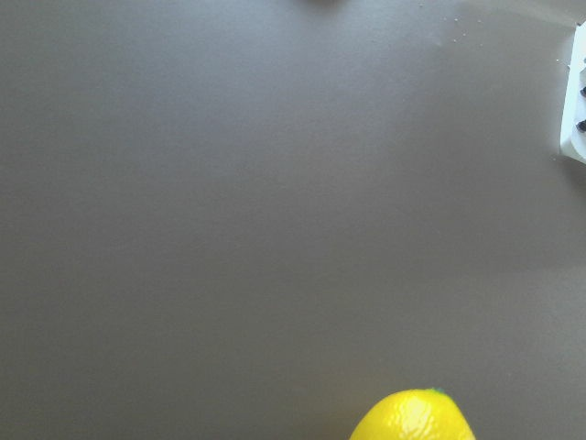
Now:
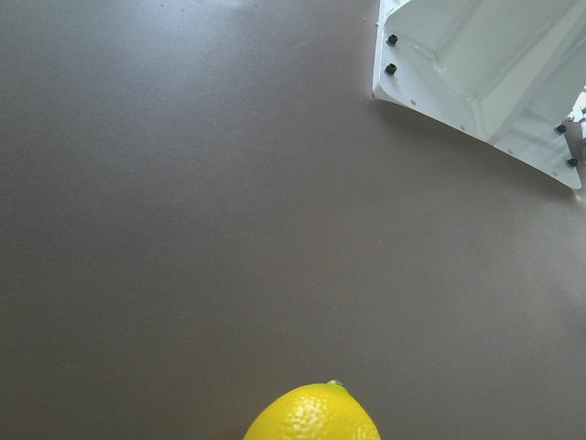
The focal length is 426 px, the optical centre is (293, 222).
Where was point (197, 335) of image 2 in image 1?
[393, 376]
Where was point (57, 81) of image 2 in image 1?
[290, 115]
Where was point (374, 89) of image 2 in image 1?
[563, 144]
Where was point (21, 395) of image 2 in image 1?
[264, 401]
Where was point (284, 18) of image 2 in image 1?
[479, 58]
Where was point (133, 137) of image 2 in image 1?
[347, 177]
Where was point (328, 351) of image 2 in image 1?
[500, 413]
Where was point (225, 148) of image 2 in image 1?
[422, 195]
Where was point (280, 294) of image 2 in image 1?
[462, 350]
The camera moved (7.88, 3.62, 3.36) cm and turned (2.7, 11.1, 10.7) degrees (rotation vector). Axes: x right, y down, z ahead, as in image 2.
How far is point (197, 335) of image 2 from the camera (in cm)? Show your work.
Match in image 1: (393, 376)
Lens distortion: small
Without the rotation = (393, 376) rotated by (-2.7, -11.1, -10.7) degrees = (338, 380)
Disparity in x = 338 − 197 = 141 px
Pixels from centre = 338 − 293 = 45 px
Depth = (focal length × move right − pixels from centre × move ahead) ÷ disparity = (426 × 7.88 − 45 × 3.36) ÷ 141 = (3356.88 − 151.2) ÷ 141 = 3205.68 ÷ 141 = 22.7 cm
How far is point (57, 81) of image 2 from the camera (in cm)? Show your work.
Match in image 1: (290, 115)
Lens distortion: small
Without the rotation = (290, 115) rotated by (-2.7, -11.1, -10.7) degrees = (189, 144)
Disparity in x = 189 − 57 = 132 px
Pixels from centre = 189 − 293 = -104 px
Depth = (focal length × move right − pixels from centre × move ahead) ÷ disparity = (426 × 7.88 − (-104) × 3.36) ÷ 132 = (3356.88 − (-349.44)) ÷ 132 = 3706.32 ÷ 132 = 28.1 cm
